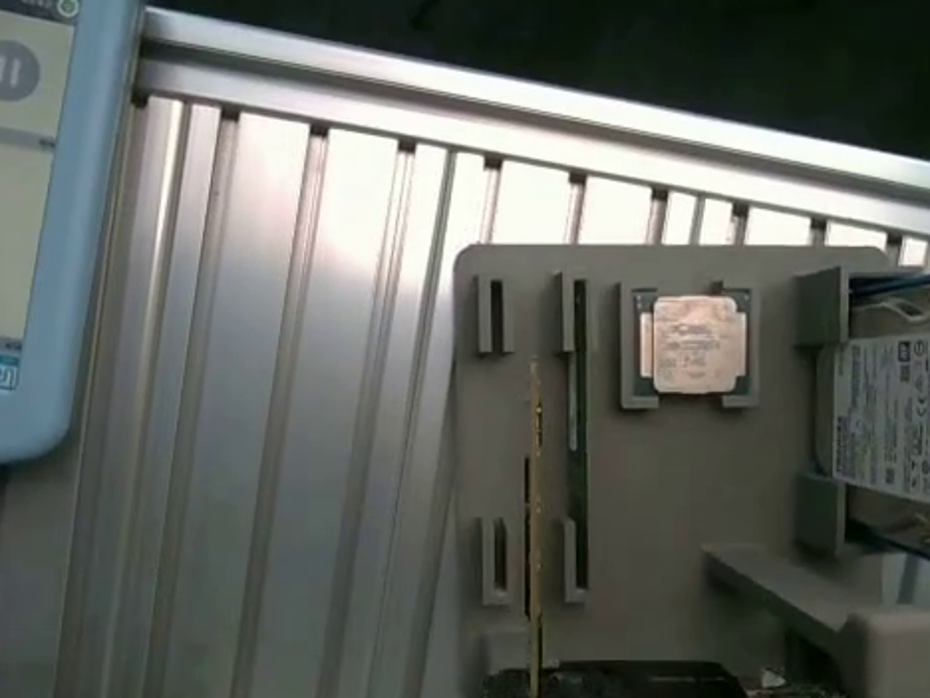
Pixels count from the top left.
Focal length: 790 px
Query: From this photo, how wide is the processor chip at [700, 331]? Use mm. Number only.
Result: 44
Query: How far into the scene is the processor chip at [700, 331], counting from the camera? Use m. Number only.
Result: 0.352
